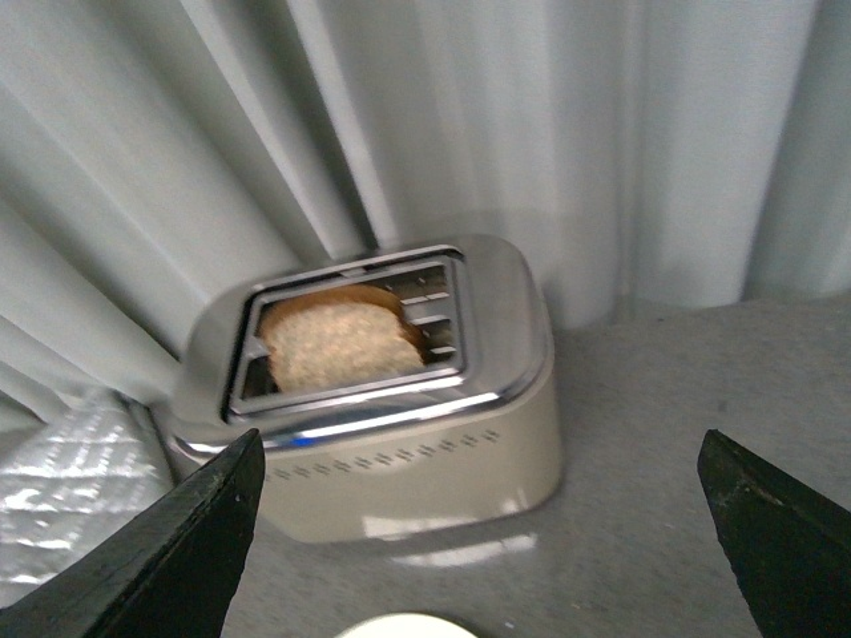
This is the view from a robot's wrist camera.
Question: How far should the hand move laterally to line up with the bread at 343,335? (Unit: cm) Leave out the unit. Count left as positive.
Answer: 6.0

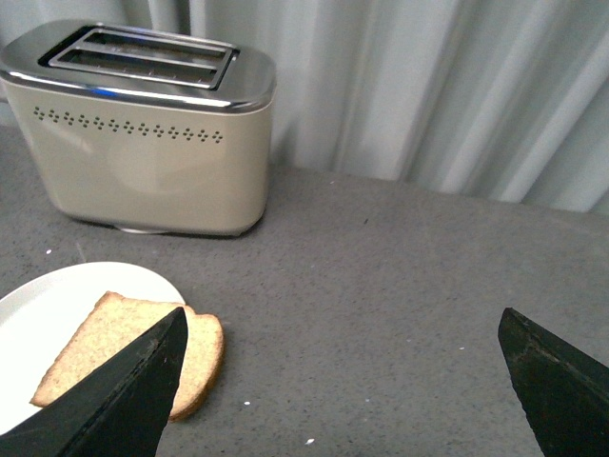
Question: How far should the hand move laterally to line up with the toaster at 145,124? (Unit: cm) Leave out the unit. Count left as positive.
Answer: 15.4

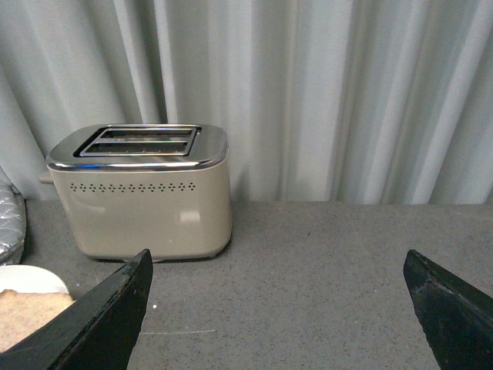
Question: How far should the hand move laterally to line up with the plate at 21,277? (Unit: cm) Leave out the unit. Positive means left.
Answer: 30.5

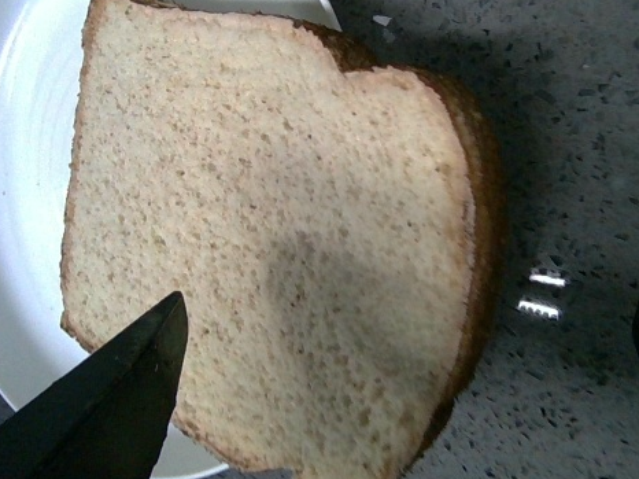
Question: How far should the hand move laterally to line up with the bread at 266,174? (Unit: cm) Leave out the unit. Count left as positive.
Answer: 2.7

